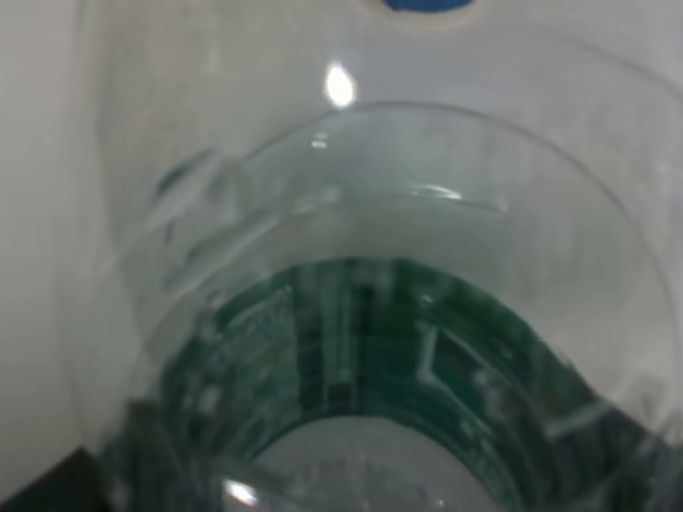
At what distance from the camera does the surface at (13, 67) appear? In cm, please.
21.2
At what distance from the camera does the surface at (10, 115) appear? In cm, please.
20.4
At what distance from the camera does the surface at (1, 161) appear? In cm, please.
19.9
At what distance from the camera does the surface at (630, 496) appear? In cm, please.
9.6
